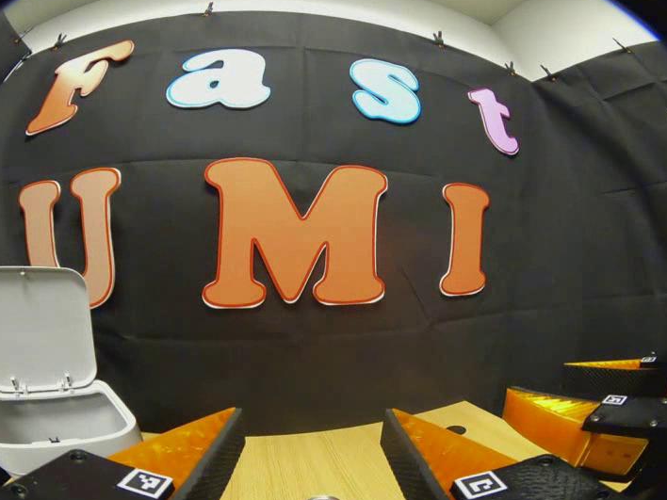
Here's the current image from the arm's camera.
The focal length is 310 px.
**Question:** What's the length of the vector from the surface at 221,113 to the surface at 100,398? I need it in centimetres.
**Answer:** 68.4 cm.

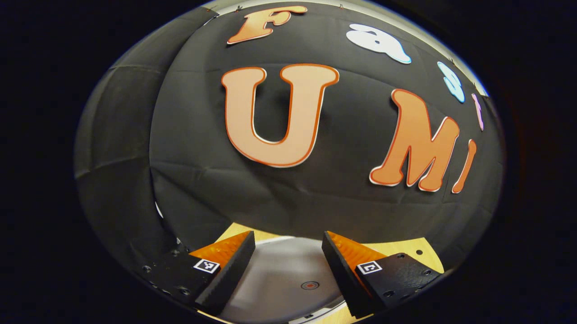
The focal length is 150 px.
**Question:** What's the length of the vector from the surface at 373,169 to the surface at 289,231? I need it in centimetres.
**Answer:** 41.9 cm.

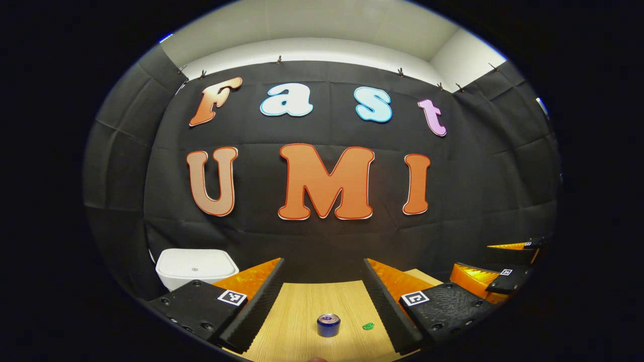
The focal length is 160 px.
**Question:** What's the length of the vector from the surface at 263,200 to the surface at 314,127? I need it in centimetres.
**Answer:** 25.3 cm.

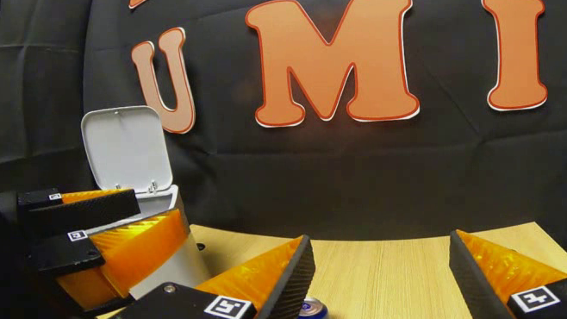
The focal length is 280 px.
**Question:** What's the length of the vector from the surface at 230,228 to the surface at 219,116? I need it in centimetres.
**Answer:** 39.5 cm.

